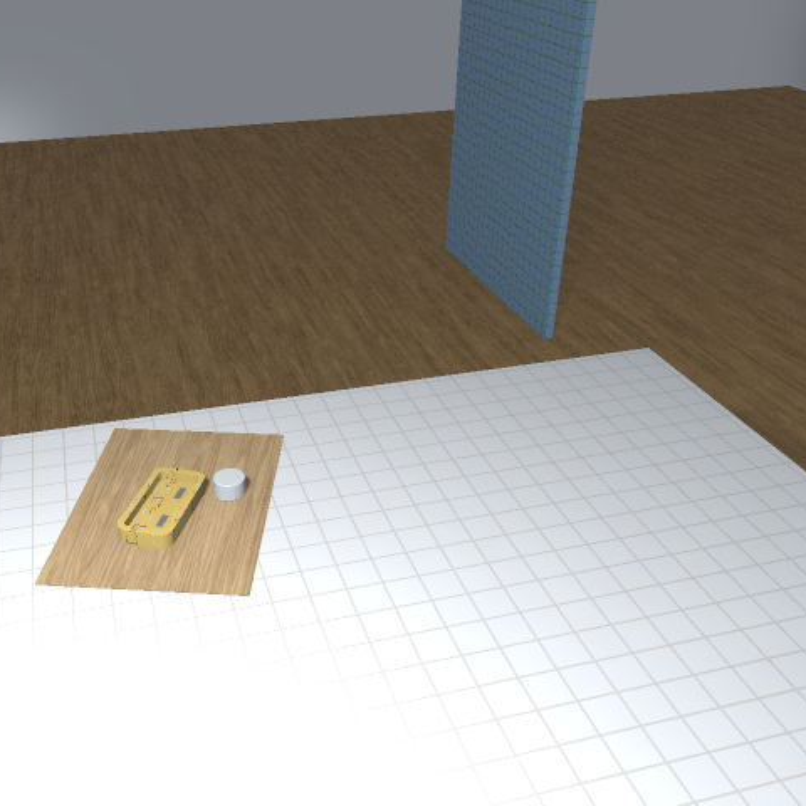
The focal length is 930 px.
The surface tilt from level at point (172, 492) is 0 degrees.
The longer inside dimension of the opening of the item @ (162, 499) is 10.4cm.
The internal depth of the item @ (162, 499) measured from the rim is 1.1cm.
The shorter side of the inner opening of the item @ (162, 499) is 4.7cm.
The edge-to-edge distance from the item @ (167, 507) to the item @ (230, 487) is 1.0cm.
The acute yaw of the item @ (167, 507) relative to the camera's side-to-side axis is 80 degrees.
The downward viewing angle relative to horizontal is 30 degrees.
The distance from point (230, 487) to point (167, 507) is 7.3cm.
